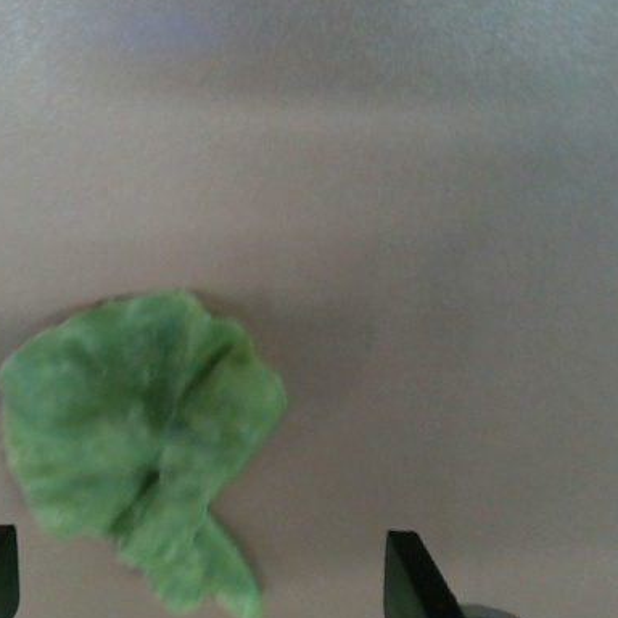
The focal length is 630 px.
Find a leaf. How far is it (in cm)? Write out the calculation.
Location: (142, 399)
Edge pixels: (4, 434), (244, 464)
Apparent size = sqrt((244 - 4)^2 + (464 - 434)^2) = 242 px
Real size: about 8.5 cm
Depth = focal length * real size / apparent size = 630 * 8.5 / 242 = 22.1 cm
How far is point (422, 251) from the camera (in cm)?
20.2
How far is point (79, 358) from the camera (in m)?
0.204
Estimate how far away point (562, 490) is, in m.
0.254
